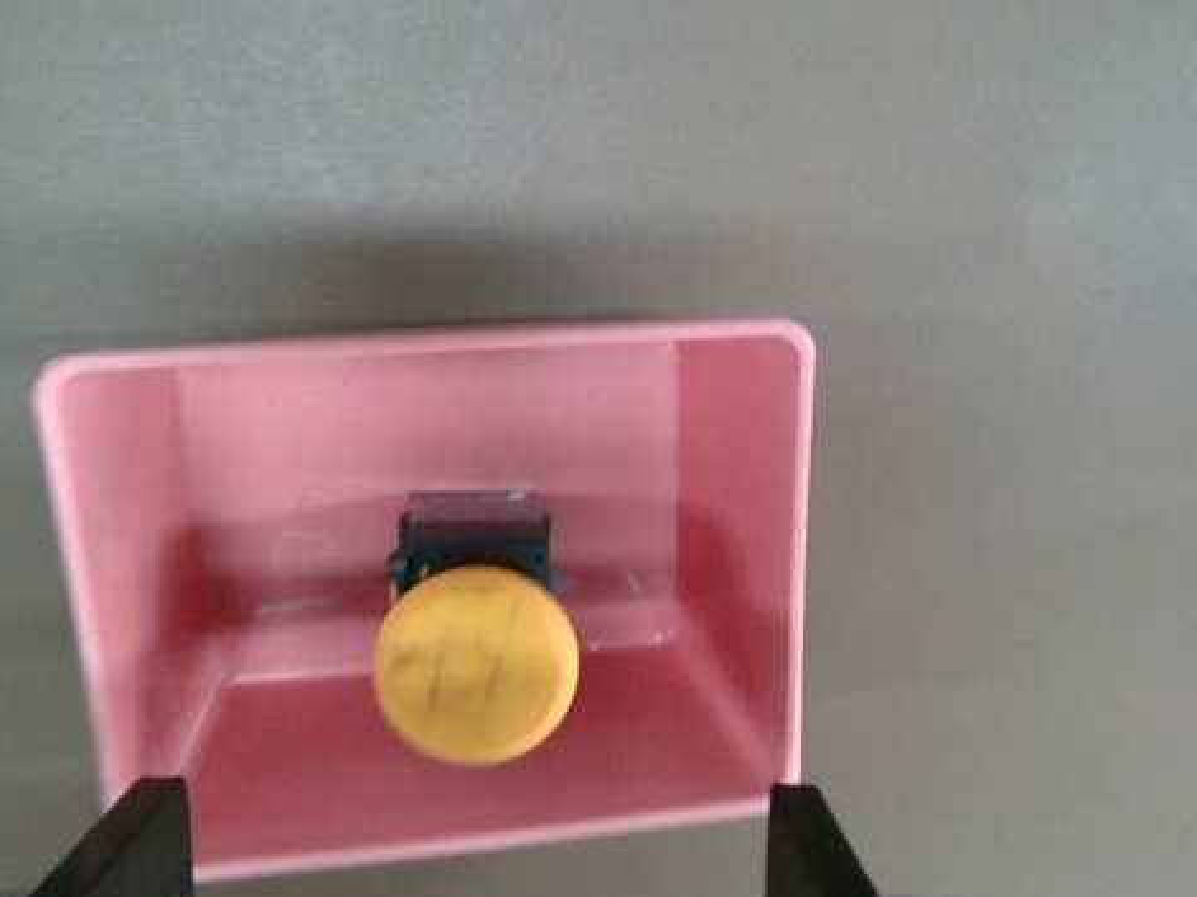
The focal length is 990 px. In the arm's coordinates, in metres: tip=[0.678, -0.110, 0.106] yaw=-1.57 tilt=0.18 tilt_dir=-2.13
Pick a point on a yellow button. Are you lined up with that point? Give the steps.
Yellow button: pixel (476, 649)
Spot straight below the gripper: (475, 739)
Gap right in the picture ≈ 0.001 m
Gap up in the picture ≈ 0.018 m
Picture right, in the arm's axes = (cos(yaw), sin(yaw)) = (cos(-1.57), sin(-1.57)) = (0.001, -1.000)
Picture up, in the arm's axes = (-sin(yaw), cos(yaw)) = (1.000, 0.001)
Move = gap right × picture right + gap up × picture up = 0.001 × (0.001, -1.000) + 0.018 × (1.000, 0.001) = (0.018, -0.001) m
New position = tip + move = (0.678, -0.110) + (0.018, -0.001) = (0.696, -0.111) m
Distance to move = √(0.018² + (-0.001)²) = 0.018 m
Lined up (within 0.02 m)? 0.018 < 0.02, so yes
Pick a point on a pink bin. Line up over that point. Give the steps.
Pink bin: pixel (232, 484)
Spot straight below the gripper: (475, 739)
Gap right in the picture ≈ -0.054 m
Gap up in the picture ≈ 0.033 m
Picture right, in the arm's axes = (cos(yaw), sin(yaw)) = (cos(-1.57), sin(-1.57)) = (0.001, -1.000)
Picture up, in the arm's axes = (-sin(yaw), cos(yaw)) = (1.000, 0.001)
Move = gap right × picture right + gap up × picture up = -0.054 × (0.001, -1.000) + 0.033 × (1.000, 0.001) = (0.033, 0.054) m
New position = tip + move = (0.678, -0.110) + (0.033, 0.054) = (0.711, -0.056) m
Distance to move = √(0.033² + 0.054²) = 0.063 m
Lined up before moving (within 0.02 m)? 0.063 ≥ 0.02, so no
